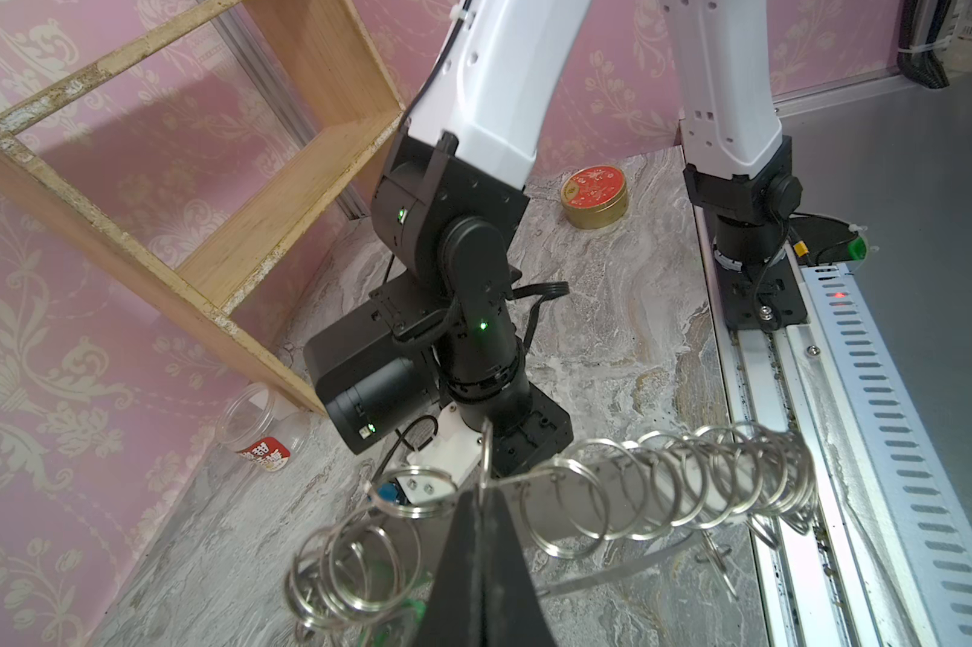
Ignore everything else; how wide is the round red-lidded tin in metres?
0.095 m.
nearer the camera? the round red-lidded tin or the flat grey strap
The flat grey strap.
